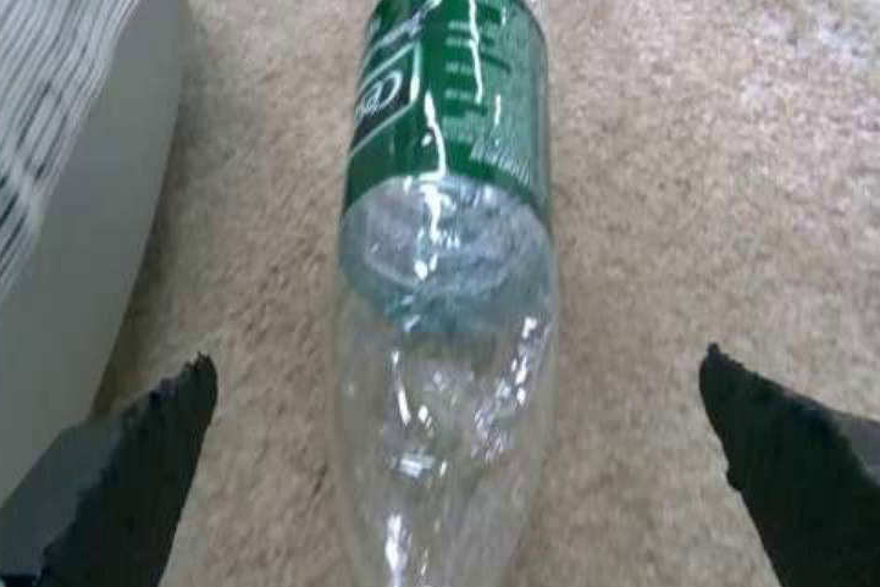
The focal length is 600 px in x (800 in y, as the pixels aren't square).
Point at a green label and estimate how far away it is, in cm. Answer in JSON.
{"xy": [450, 95], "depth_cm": 14.1}
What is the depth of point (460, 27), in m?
0.15
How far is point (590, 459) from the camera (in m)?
0.16
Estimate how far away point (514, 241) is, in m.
0.14
